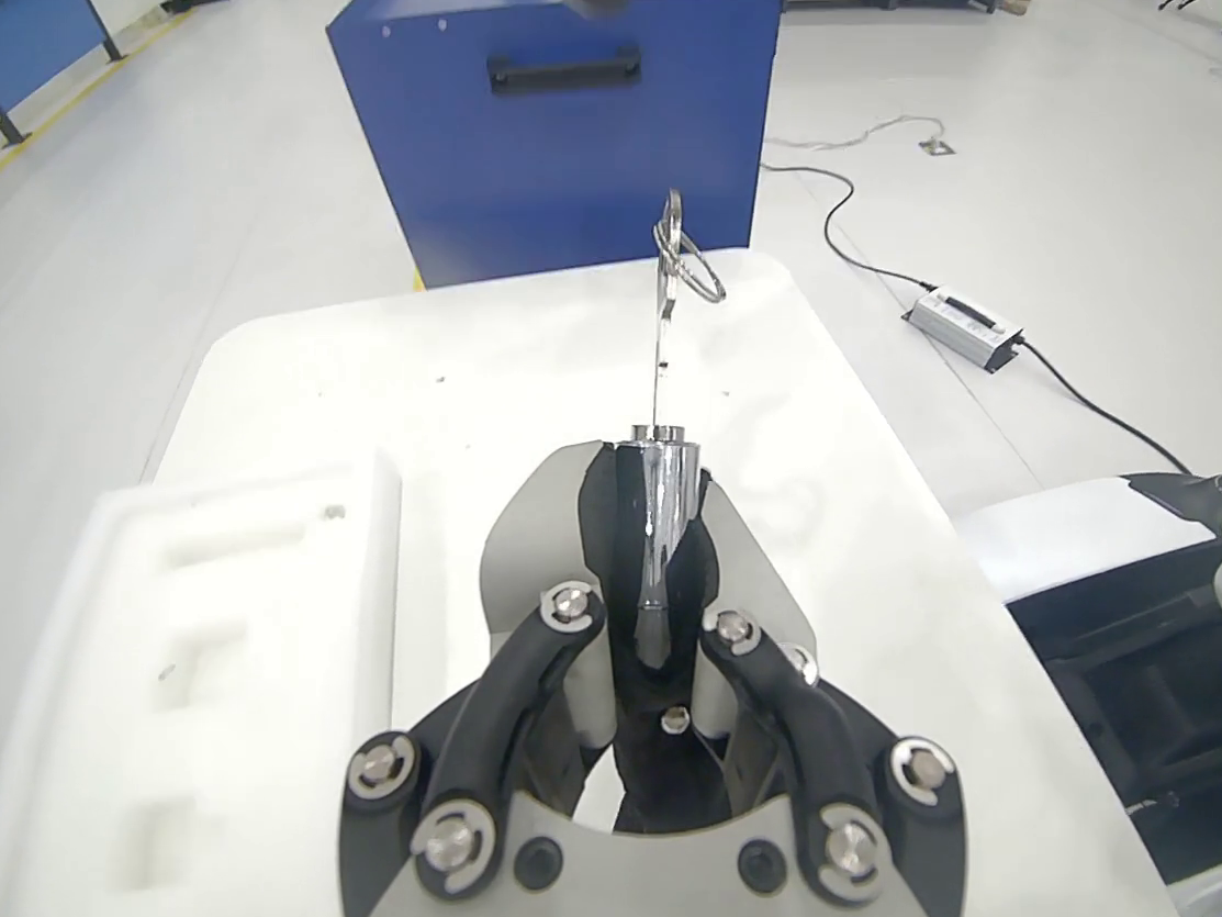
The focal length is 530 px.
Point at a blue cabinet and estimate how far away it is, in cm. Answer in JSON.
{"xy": [551, 137], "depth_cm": 51.5}
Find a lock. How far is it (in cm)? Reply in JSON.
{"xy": [663, 504], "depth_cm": 10.5}
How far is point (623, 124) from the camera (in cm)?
51.3
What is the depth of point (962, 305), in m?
1.392
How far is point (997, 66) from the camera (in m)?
2.696
